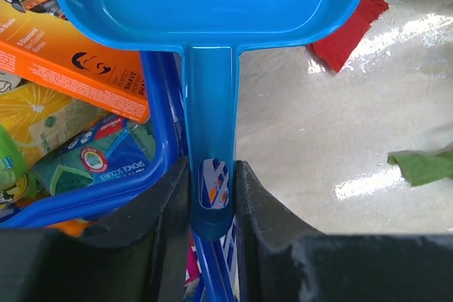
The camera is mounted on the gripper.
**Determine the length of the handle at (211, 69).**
7.9cm.

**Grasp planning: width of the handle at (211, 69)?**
1.8cm.

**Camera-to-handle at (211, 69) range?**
12.5cm.

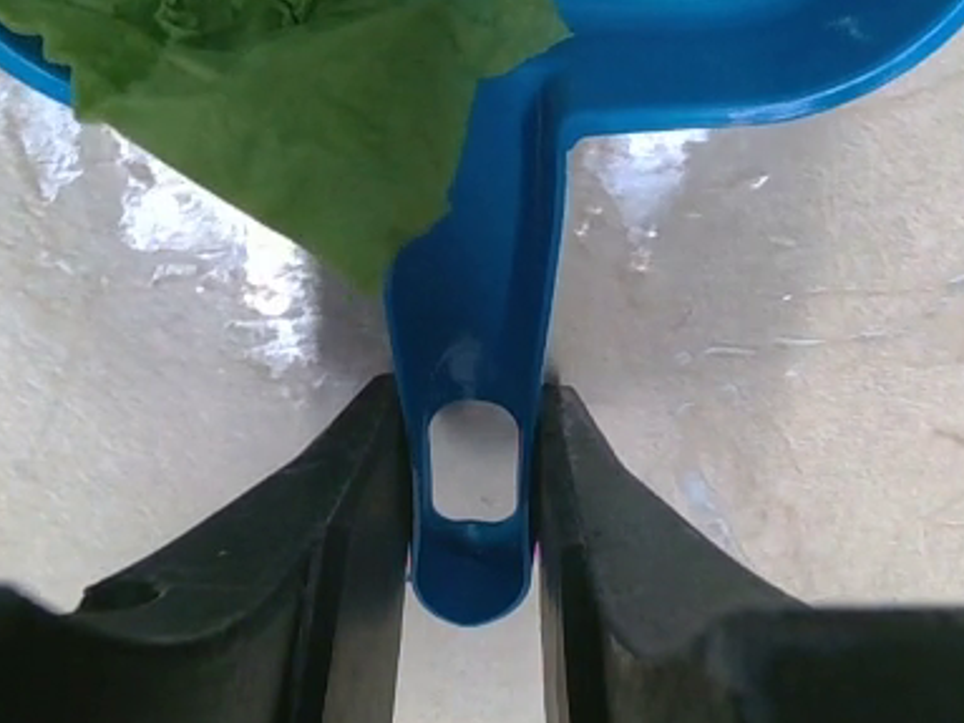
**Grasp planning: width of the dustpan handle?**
2.0cm.

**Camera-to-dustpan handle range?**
12.4cm.

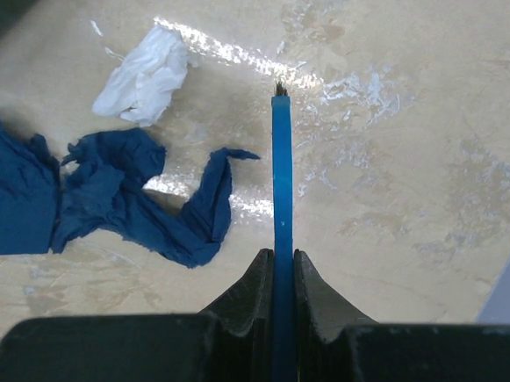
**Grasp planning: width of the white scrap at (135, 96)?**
3.7cm.

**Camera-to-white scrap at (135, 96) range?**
22.2cm.

